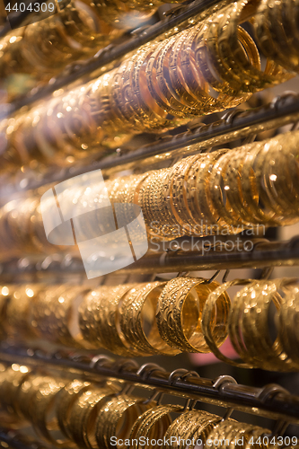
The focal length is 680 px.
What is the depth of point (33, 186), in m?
0.838
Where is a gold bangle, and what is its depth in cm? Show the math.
Location: (189, 313)
Edge pixels: (180, 277), (199, 351)
Apparent size = √((199 - 180)² + (351 - 277)²) = 76 px
True size ≈ 6.5 cm
Depth = focal length · true size / apparent size = 680 · 6.5 / 76 = 58.2 cm
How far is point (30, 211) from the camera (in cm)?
78.9
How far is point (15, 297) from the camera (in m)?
0.825
